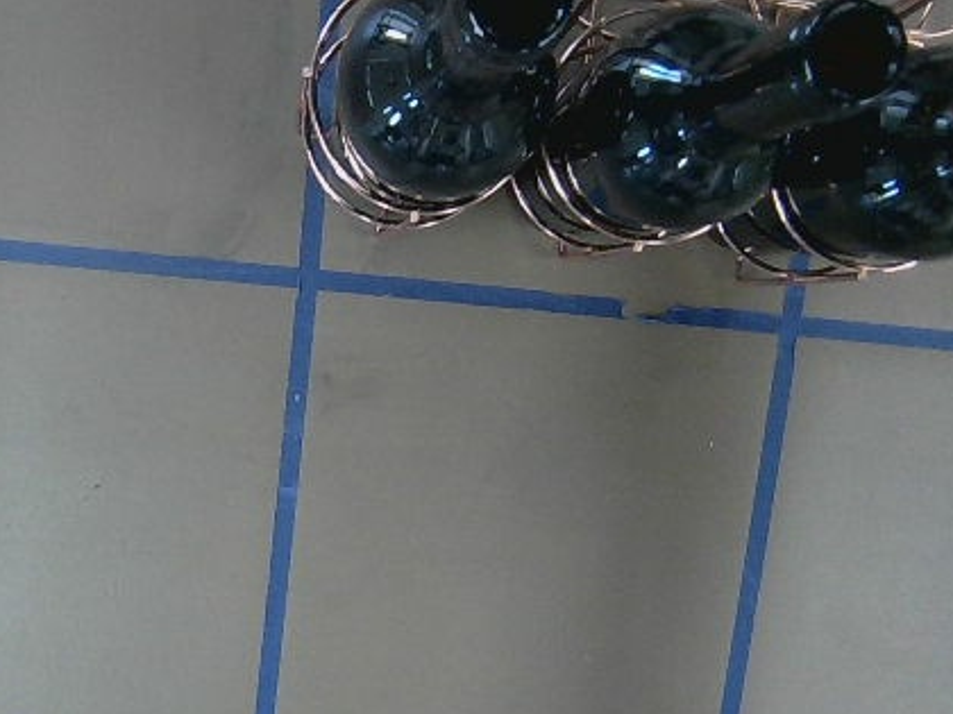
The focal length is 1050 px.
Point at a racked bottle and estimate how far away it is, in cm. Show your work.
Pixel: (414, 96)
Edge pixels: (345, 43), (552, 85)
Size in pixels = √((552 - 345)² + (85 - 43)²) = 211 px
True size ≈ 6.8 cm
Depth = focal length × true size / size in pixels = 1050 × 6.8 / 211 = 33.8 cm
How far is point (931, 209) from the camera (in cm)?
33.8
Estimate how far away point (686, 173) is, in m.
0.33
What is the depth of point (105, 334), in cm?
50.1
